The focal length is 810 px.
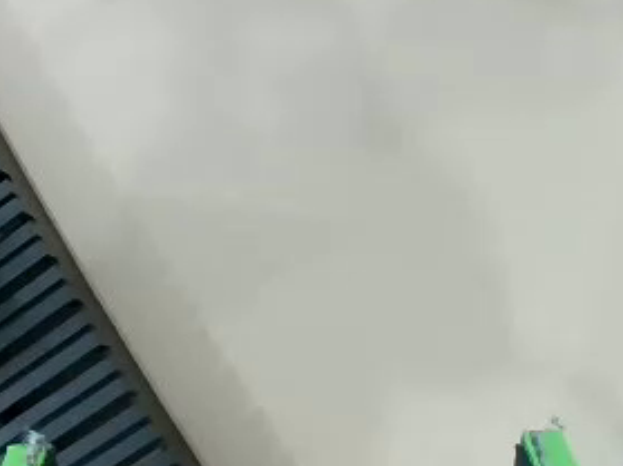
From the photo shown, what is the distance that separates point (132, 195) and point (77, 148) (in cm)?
2.6

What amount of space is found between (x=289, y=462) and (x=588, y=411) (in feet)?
0.305

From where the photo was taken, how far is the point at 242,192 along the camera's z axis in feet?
0.825

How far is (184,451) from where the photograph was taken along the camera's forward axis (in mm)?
233

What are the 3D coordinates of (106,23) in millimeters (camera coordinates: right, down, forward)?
(-69, -71, 262)

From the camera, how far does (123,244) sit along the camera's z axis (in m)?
0.252

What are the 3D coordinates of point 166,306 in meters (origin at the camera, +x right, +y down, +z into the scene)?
(-0.045, 0.023, 0.248)

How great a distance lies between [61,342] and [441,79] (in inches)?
5.59

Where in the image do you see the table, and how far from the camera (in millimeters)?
(474,18), 253 millimeters

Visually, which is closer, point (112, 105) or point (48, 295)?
point (48, 295)

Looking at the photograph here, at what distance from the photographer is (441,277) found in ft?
0.799

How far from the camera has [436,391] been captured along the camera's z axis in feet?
0.785

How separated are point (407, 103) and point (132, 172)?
9.0 cm

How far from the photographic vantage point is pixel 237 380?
244 millimetres

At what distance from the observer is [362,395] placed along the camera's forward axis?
0.790 ft

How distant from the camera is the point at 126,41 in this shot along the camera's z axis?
0.261m

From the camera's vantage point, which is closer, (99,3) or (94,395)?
(94,395)
